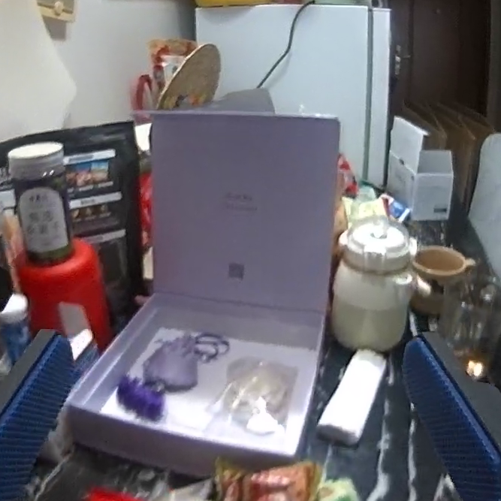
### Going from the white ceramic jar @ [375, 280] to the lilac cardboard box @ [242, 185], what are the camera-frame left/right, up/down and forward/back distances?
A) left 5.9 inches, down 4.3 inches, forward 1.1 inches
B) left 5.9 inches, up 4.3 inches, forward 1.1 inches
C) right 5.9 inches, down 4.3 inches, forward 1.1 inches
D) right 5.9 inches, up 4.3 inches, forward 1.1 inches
B) left 5.9 inches, up 4.3 inches, forward 1.1 inches

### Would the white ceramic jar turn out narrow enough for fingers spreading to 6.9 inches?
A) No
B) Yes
B) Yes

